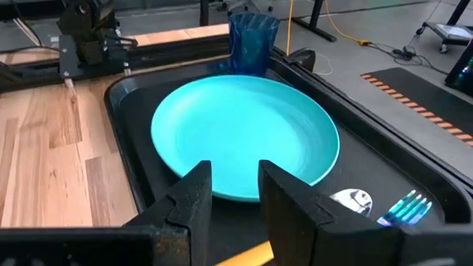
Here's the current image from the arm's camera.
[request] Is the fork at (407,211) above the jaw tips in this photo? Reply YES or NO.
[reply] NO
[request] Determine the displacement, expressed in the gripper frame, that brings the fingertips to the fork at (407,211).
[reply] Right 206 millimetres / down 138 millimetres / forward 149 millimetres
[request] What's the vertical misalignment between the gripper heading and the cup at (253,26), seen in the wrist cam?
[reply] Up 53 millimetres
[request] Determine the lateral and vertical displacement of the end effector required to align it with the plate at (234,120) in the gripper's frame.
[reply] Right 24 millimetres / down 87 millimetres
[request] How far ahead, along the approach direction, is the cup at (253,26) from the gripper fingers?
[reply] About 422 millimetres
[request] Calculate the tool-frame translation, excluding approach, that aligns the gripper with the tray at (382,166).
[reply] Right 221 millimetres / down 126 millimetres
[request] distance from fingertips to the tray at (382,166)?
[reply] About 342 millimetres
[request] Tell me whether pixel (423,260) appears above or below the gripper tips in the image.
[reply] Below
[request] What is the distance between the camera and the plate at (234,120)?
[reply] About 426 millimetres
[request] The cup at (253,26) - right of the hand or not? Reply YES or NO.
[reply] YES
